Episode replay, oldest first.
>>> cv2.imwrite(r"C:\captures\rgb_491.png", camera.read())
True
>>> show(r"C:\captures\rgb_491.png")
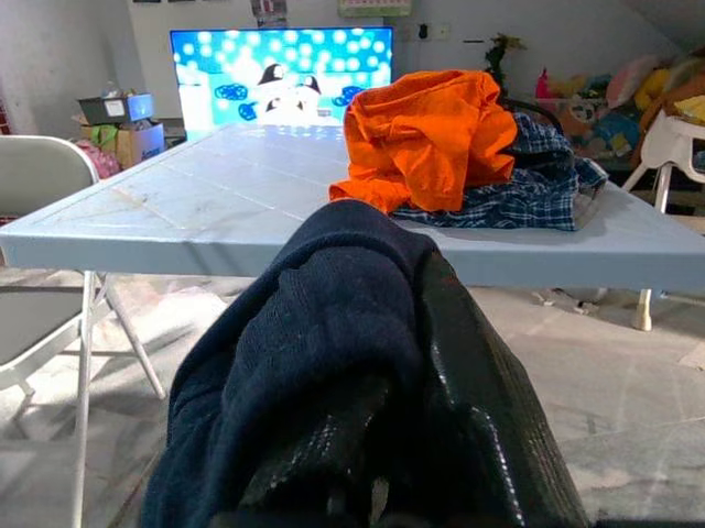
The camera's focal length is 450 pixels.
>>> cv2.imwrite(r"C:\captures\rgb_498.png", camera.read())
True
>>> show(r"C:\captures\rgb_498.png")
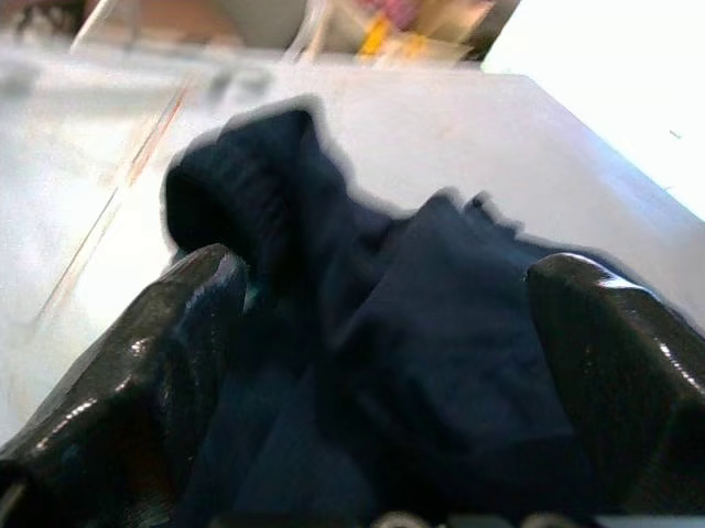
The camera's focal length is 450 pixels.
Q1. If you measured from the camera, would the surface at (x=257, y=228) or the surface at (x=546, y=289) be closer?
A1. The surface at (x=546, y=289)

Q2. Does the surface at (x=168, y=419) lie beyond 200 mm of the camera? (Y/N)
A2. N

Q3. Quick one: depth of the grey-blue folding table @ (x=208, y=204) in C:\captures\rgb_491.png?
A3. Approx. 580 mm

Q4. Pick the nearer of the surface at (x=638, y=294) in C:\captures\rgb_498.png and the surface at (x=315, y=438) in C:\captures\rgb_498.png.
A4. The surface at (x=638, y=294) in C:\captures\rgb_498.png

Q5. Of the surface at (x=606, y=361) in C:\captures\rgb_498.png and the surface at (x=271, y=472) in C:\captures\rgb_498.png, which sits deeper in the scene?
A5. The surface at (x=271, y=472) in C:\captures\rgb_498.png

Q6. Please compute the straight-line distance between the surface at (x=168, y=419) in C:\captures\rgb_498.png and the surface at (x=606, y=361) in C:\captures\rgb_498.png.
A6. Approx. 68 mm

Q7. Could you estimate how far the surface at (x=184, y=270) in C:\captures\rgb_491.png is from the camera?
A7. Approx. 508 mm

